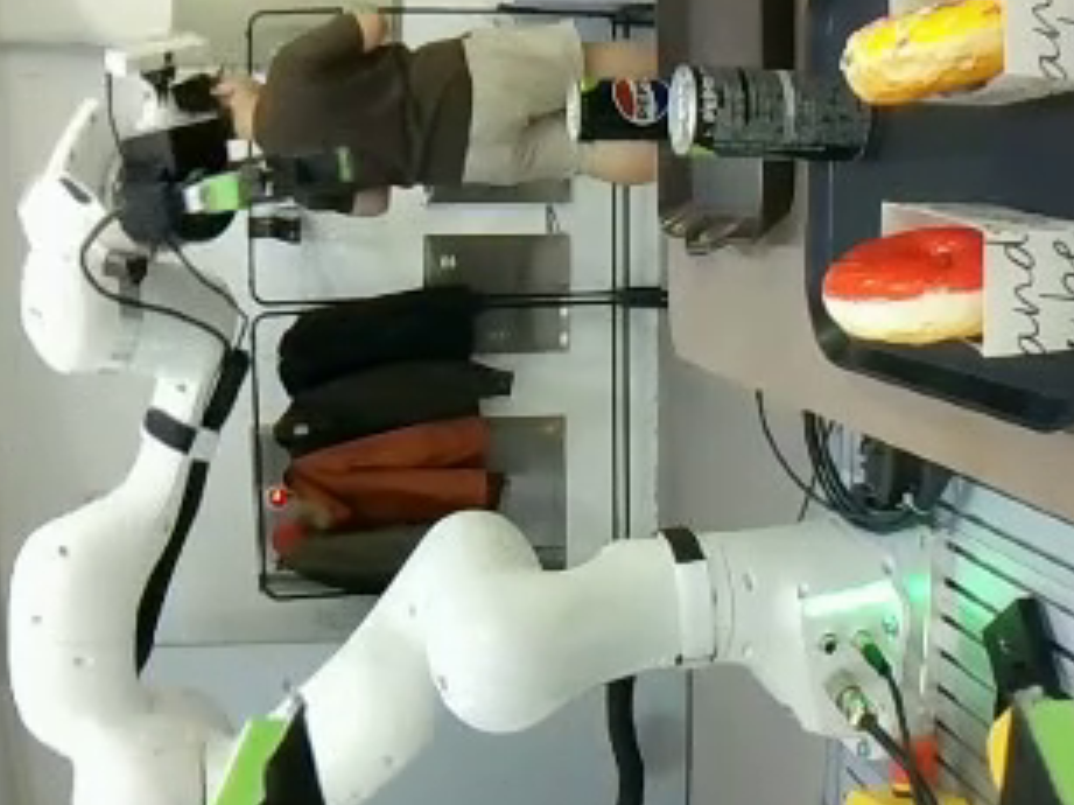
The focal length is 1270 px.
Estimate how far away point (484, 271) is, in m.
4.20
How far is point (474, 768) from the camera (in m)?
3.85
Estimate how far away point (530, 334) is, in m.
4.28
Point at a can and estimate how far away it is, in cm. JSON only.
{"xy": [725, 113], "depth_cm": 69.5}
